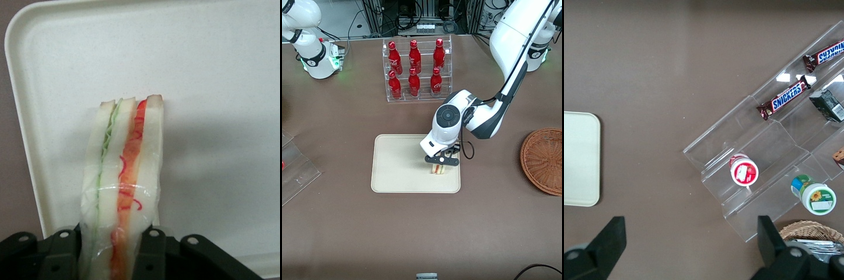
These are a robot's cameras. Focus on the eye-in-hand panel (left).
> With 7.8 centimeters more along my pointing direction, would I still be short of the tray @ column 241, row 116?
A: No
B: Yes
A: No
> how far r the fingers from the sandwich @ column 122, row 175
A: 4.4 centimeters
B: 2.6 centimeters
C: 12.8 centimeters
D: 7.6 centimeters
A: 4.4 centimeters
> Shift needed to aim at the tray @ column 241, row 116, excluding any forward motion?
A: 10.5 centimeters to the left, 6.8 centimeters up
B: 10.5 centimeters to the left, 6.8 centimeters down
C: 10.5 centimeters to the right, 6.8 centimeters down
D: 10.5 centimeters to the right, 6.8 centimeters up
D: 10.5 centimeters to the right, 6.8 centimeters up
